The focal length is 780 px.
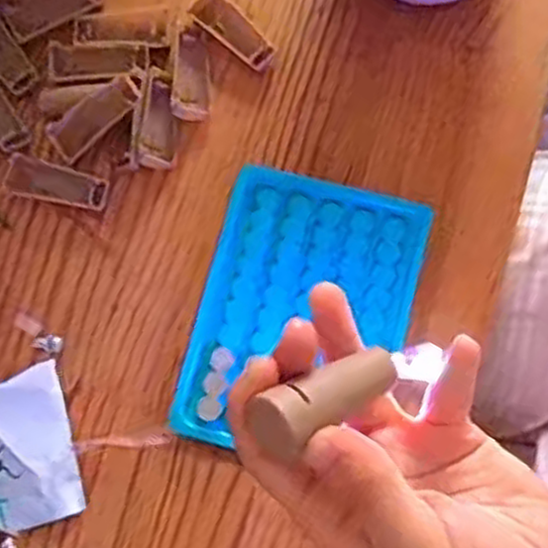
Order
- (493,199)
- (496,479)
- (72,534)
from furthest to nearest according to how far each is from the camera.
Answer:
(493,199) → (72,534) → (496,479)

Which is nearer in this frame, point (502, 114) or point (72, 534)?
point (72, 534)

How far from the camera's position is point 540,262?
15.12 inches

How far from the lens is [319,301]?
0.249 metres

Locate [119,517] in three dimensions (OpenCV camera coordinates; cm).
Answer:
(-7.1, 11.1, 35.3)

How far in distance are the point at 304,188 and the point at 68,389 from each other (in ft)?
0.484

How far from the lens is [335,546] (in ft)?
0.773

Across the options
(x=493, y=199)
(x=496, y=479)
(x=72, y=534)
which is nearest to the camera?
(x=496, y=479)

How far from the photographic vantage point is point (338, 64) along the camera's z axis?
15.83 inches

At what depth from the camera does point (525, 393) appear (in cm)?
40.4

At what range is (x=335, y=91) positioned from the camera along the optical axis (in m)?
0.400

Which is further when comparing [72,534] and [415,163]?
[415,163]

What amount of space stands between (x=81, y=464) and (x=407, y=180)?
20.7 cm

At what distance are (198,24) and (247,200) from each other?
3.95 inches

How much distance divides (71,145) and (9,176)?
0.113 ft

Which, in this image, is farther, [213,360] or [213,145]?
[213,145]

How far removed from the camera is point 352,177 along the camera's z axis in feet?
1.280

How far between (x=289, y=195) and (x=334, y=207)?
22 millimetres

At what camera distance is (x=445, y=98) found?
400mm

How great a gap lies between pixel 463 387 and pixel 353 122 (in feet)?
0.590

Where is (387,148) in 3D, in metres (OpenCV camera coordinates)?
(0.057, -0.063, 0.392)

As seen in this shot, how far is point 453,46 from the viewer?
0.407 metres

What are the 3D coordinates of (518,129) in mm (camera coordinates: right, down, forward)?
(125, -74, 396)
